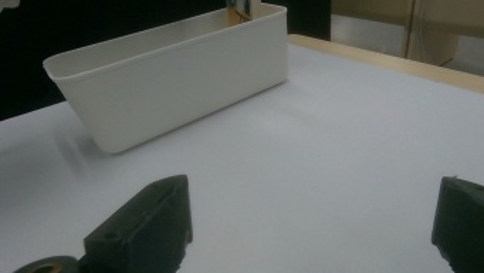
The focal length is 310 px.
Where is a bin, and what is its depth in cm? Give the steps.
Position in the image: (182, 78)
Edge pixels: (73, 107), (287, 48)
Size in pixels = √((287 − 73)² + (107 − 48)²) = 222 px
Real size ≈ 25.9 cm
Depth = focal length × real size / size in pixels = 310 × 25.9 / 222 = 36.2 cm
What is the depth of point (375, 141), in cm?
31.7
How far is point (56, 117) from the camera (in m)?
0.433
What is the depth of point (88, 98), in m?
0.298
